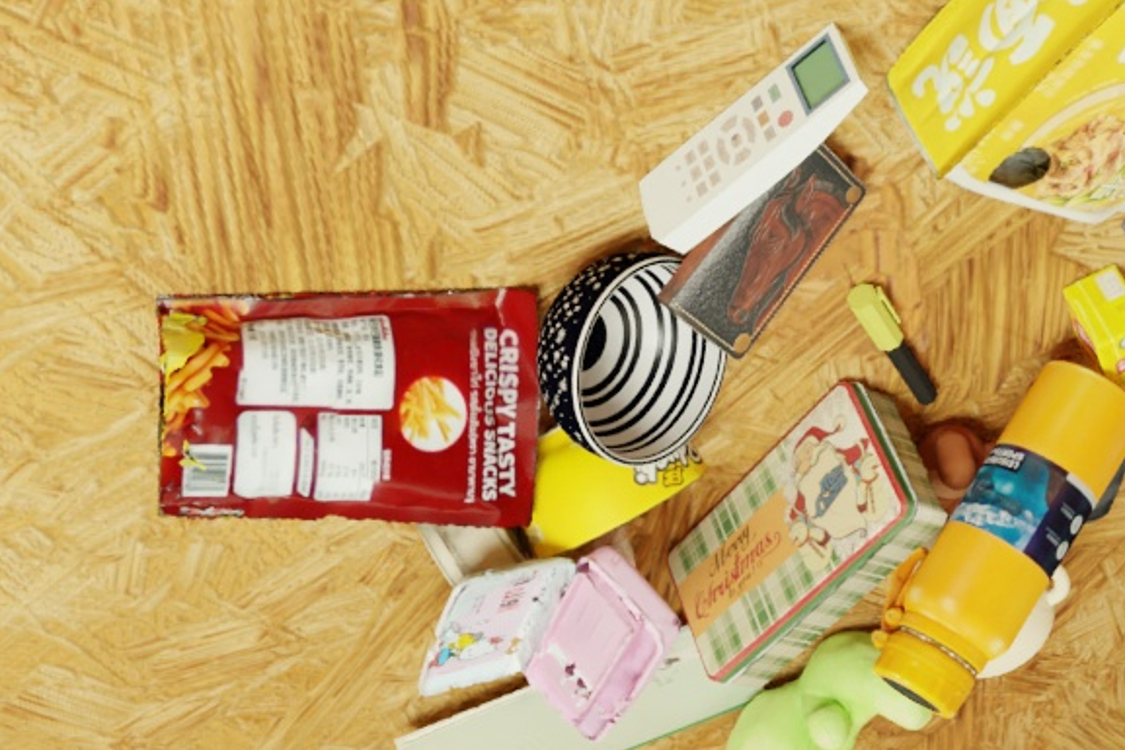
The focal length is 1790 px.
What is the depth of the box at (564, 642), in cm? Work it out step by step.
Opposite edges: (433, 639), (675, 639)
Physical size across the view ≈ 15.1 cm
Size in the image = 675 − 433 = 242 px
Depth = focal length × physical size / size in the image = 1790 × 15.1 / 242 = 111.7 cm
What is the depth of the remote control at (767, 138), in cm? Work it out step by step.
Opposite edges: (647, 230), (854, 60)
Physical size across the view ≈ 14.2 cm
Size in the image = √((854 − 647)² + (230 − 60)²) = 268 px
Depth = focal length × physical size / size in the image = 1790 × 14.2 / 268 = 94.8 cm
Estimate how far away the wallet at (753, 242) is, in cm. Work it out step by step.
Opposite edges: (833, 151), (697, 329)
Physical size across the view ≈ 12.4 cm
Size in the image = √((833 − 697)² + (329 − 151)²) = 224 px
Depth = focal length × physical size / size in the image = 1790 × 12.4 / 224 = 99.1 cm
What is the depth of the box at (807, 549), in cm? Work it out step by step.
Opposite edges: (697, 648), (910, 435)
Physical size across the view ≈ 20.0 cm
Size in the image = √((910 − 697)² + (648 − 435)²) = 301 px
Depth = focal length × physical size / size in the image = 1790 × 20.0 / 301 = 118.9 cm
